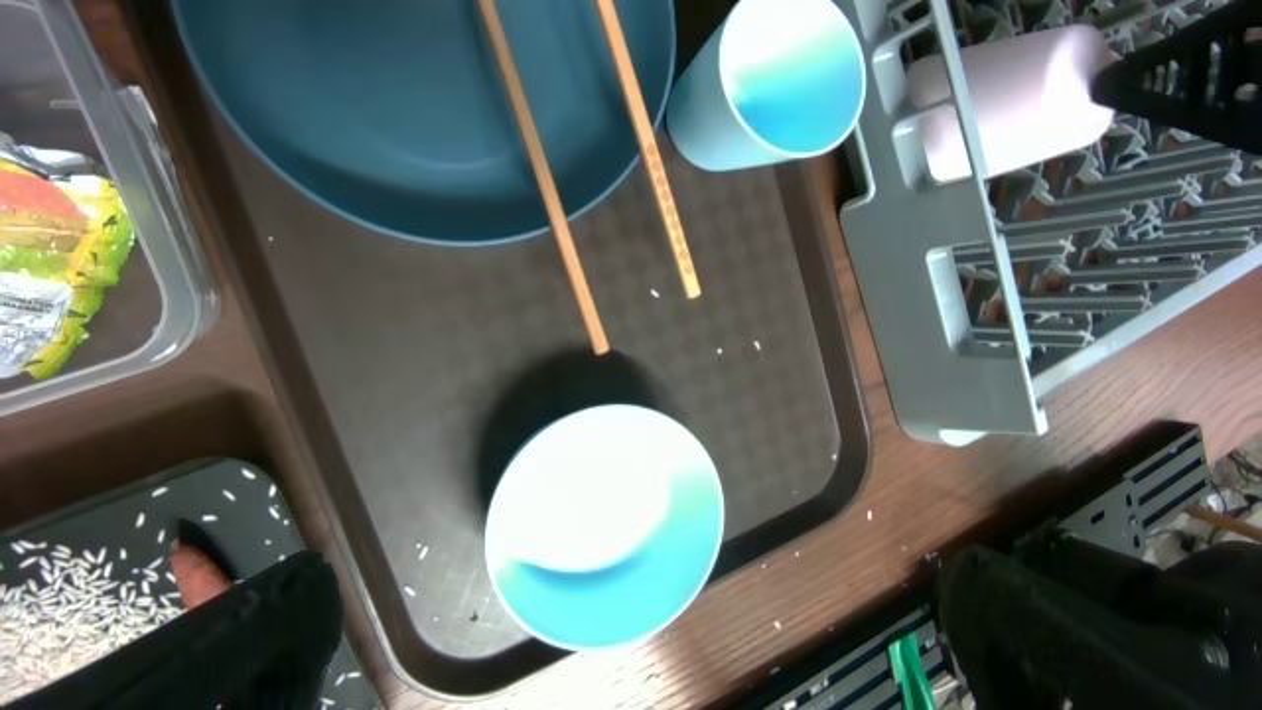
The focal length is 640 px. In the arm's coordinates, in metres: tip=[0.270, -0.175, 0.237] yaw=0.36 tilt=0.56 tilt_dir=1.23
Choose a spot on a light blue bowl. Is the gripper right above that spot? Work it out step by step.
Light blue bowl: at (600, 523)
Going straight down, the gripper lands at: (452, 403)
Offset right in the picture ~ 0.078 m
Offset up in the picture ~ -0.069 m
Picture right, in the arm's axes = (cos(yaw), sin(yaw)) = (cos(0.36), sin(0.36)) = (0.936, 0.352)
Picture up, in the arm's axes = (-sin(yaw), cos(yaw)) = (-0.352, 0.936)
Move = offset right * picture right + offset up * picture up = 0.078 * (0.936, 0.352) + (-0.069) * (-0.352, 0.936) = (0.097, -0.037) m
New position = tip + move = (0.270, -0.175) + (0.097, -0.037) = (0.367, -0.212) m
Distance to move = sqrt(0.097**2 + (-0.037)**2) = 0.104 m
Lined up (within 0.02 m)? 0.104 >= 0.02, so no
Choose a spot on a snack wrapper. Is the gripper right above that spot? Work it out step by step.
Snack wrapper: at (56, 249)
Going straight down, the gripper lands at: (452, 403)
Offset right in the picture ~ -0.142 m
Offset up in the picture ~ 0.064 m
Picture right, in the arm's axes = (cos(yaw), sin(yaw)) = (cos(0.36), sin(0.36)) = (0.936, 0.352)
Picture up, in the arm's axes = (-sin(yaw), cos(yaw)) = (-0.352, 0.936)
Move = offset right * picture right + offset up * picture up = -0.142 * (0.936, 0.352) + 0.064 * (-0.352, 0.936) = (-0.155, 0.010) m
New position = tip + move = (0.270, -0.175) + (-0.155, 0.010) = (0.115, -0.165) m
Distance to move = sqrt((-0.155)**2 + 0.010**2) = 0.155 m
Lined up (within 0.02 m)? 0.155 >= 0.02, so no
